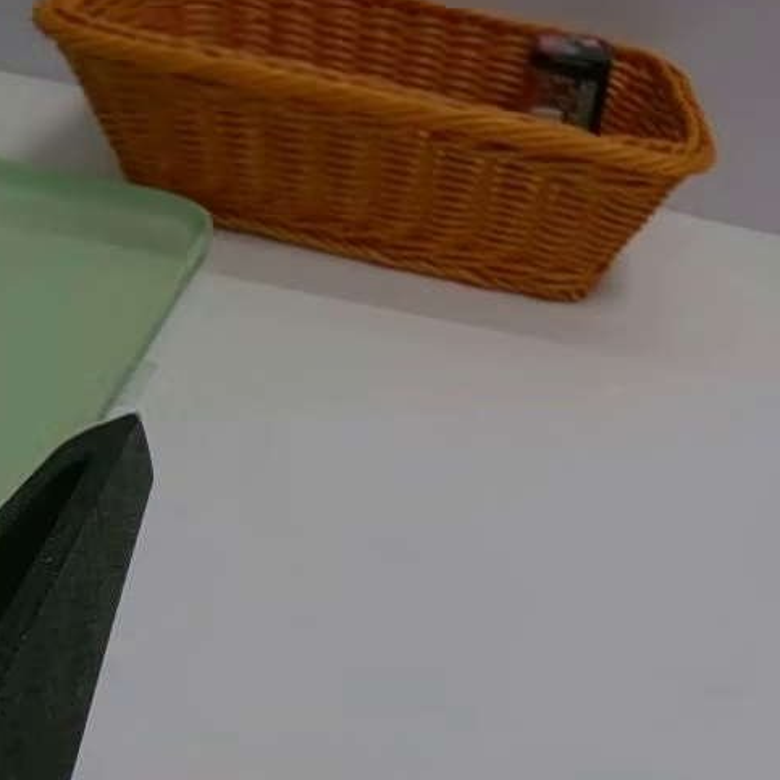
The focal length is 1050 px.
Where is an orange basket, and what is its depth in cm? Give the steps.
Pixel: (383, 147)
Opposite edges: (36, 27), (665, 203)
Apparent span = sqrt((665 - 36)^2 + (203 - 27)^2) = 653 px
Physical span ≈ 26.5 cm
Depth = focal length * physical span / apparent span = 1050 * 26.5 / 653 = 42.6 cm
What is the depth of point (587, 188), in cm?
44.0
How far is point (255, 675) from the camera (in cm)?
27.4
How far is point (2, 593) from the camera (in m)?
0.091
